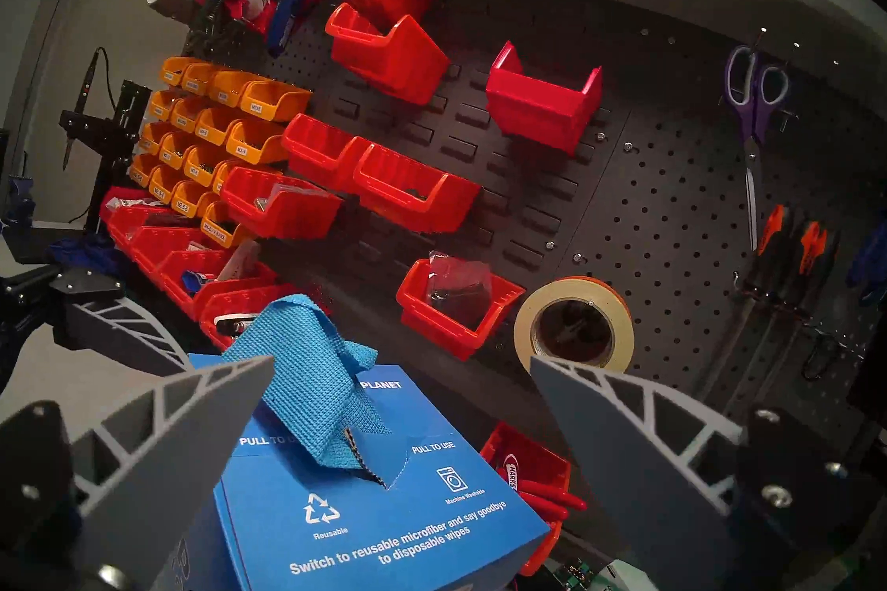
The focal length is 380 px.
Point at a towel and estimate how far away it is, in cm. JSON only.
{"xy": [303, 383], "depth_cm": 19.7}
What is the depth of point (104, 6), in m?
1.326
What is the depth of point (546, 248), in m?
0.496
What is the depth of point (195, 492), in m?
0.073
